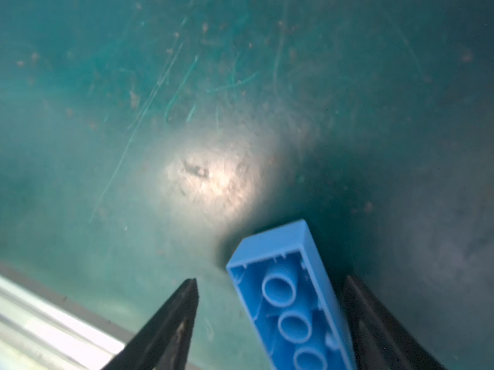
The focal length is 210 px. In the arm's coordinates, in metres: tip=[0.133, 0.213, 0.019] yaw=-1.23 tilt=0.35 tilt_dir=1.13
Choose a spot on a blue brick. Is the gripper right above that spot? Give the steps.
Blue brick: at (288, 288)
Where the gripper would land: (261, 292)
Error right in the picture ≈ 0.013 m
Error up in the picture ≈ 0.011 m
Picture right, in the arm's axes = (cos(yaw), sin(yaw)) = (cos(-1.23), sin(-1.23)) = (0.334, -0.942)
Picture up, in the arm's axes = (-sin(yaw), cos(yaw)) = (0.942, 0.334)
Move = error right * picture right + error up * picture up = 0.013 * (0.334, -0.942) + 0.011 * (0.942, 0.334) = (0.015, -0.009) m
Goal = tip + move = (0.133, 0.213) + (0.015, -0.009) = (0.148, 0.204) m
Distance to move = sqrt(0.015^2 + (-0.009)^2) = 0.017 m
Lined up (within 0.02 m)? 0.017 < 0.02, so yes
